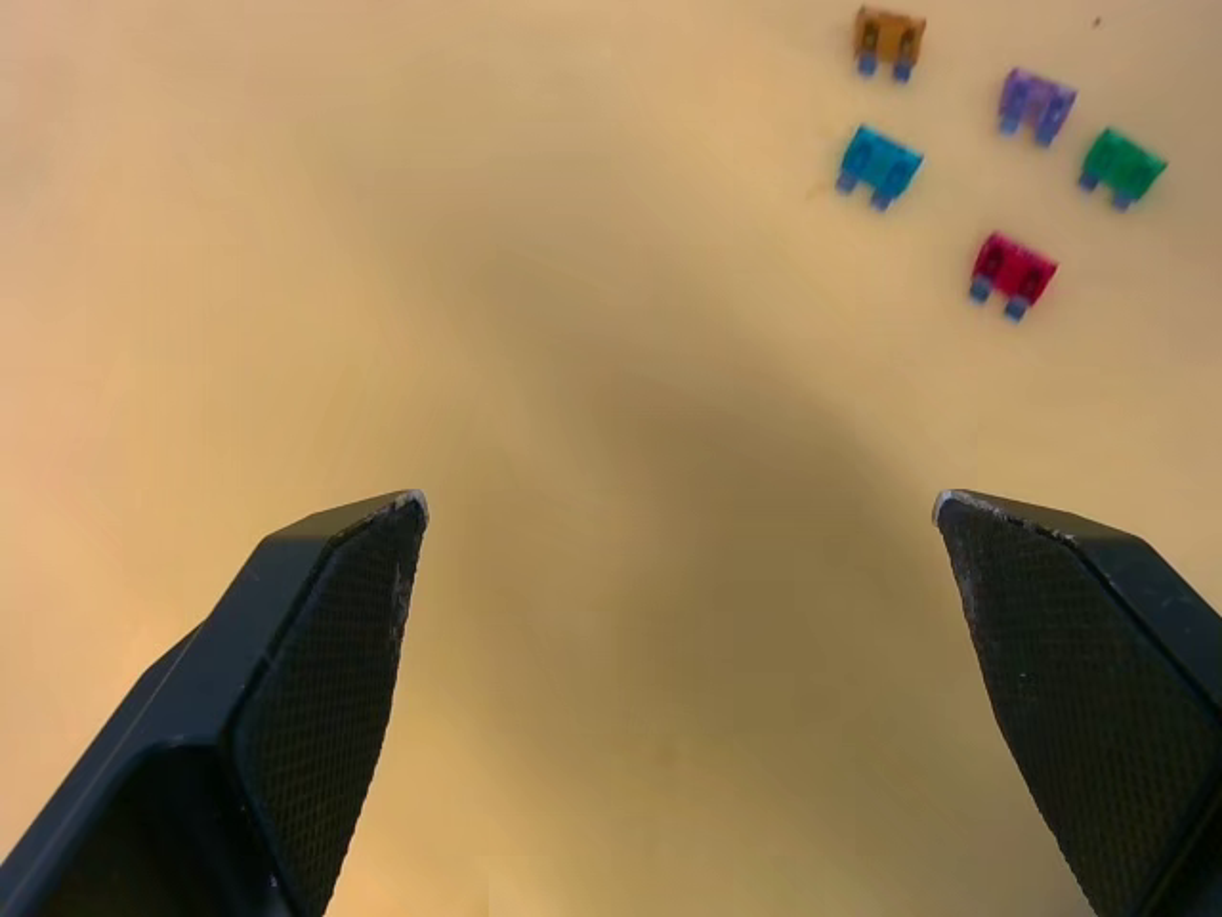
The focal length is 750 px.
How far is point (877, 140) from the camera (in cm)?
19.7
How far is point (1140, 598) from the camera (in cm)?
6.8
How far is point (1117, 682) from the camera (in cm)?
6.7
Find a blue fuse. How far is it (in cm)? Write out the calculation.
Location: (875, 161)
Endpoints: (844, 154), (907, 186)
Size in the image = √((907 − 844)² + (186 − 154)²) = 71 px
Real size ≈ 1.9 cm
Distance = focal length × real size ÷ size in the image = 750 × 1.9 ÷ 71 = 20.1 cm
